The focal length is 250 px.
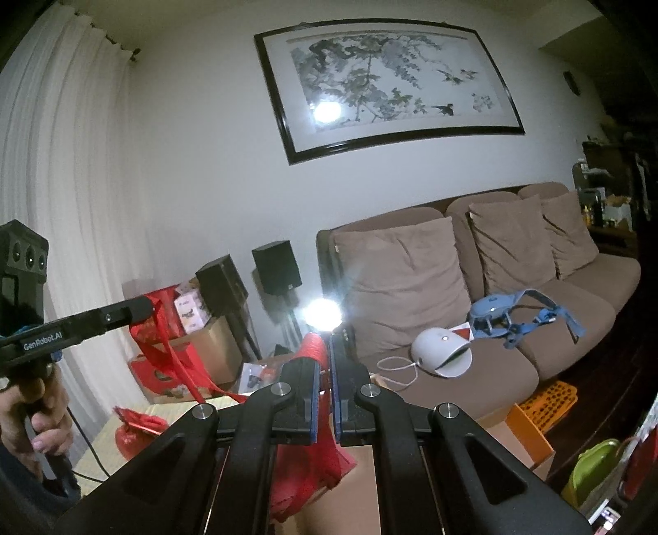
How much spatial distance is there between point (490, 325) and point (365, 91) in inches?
51.86

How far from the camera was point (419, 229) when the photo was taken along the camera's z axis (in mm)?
1062

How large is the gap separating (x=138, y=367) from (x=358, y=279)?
1.028 metres

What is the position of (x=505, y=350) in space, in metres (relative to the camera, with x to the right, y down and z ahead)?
(0.641, 0.271, 0.692)

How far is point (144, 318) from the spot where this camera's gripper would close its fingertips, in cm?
14.1

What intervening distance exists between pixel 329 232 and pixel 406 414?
1.197 m

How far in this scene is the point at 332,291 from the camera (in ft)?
4.090

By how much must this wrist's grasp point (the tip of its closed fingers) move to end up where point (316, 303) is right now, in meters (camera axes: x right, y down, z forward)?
(-0.022, 0.062, 0.674)

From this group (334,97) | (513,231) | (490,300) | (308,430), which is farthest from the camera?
(334,97)

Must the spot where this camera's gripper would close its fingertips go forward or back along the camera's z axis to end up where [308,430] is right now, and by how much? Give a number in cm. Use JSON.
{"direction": "back", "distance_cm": 6.6}

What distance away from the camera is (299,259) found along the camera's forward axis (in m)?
1.312

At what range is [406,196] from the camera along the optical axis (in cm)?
126.2

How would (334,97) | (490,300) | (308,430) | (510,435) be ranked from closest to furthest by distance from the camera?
1. (308,430)
2. (510,435)
3. (490,300)
4. (334,97)

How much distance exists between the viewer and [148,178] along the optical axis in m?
1.158

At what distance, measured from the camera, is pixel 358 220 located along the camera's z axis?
1275 millimetres

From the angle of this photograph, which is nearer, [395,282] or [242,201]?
[395,282]

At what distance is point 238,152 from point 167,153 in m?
0.451

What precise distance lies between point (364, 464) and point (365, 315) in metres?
0.629

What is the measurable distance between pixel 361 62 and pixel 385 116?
0.402 meters

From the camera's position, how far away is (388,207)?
4.171 feet

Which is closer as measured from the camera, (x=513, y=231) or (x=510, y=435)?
(x=510, y=435)

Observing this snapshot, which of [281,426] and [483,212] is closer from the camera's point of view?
[281,426]

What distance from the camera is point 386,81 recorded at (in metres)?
1.121

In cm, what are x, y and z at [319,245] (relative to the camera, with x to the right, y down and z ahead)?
(-1.7, -14.0, 128.5)

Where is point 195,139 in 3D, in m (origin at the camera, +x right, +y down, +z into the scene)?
(-0.717, -0.747, 1.146)

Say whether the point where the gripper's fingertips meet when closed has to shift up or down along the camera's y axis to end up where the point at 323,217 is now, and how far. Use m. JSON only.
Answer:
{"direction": "up", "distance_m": 0.320}

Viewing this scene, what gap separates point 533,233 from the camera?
0.982 meters
